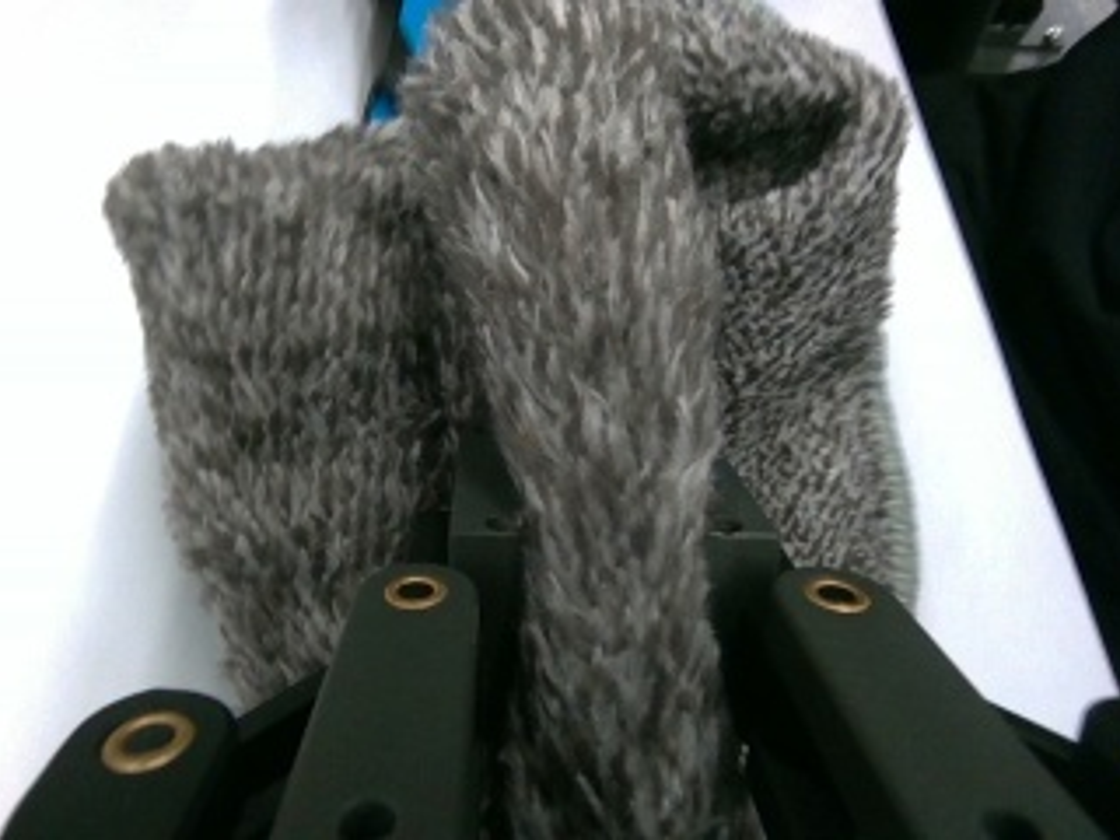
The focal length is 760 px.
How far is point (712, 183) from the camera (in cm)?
10.2
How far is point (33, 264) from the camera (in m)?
0.17
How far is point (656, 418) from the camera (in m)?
0.07
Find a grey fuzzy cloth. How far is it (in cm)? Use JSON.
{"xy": [586, 250], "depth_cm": 7.6}
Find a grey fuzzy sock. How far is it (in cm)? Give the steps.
Pixel: (271, 236)
Opposite edges: (160, 435), (420, 382)
Size in the image = √((420 - 160)² + (435 - 382)²) = 265 px
True size ≈ 3.4 cm
Distance = focal length × true size / size in the image = 760 × 3.4 / 265 = 9.8 cm
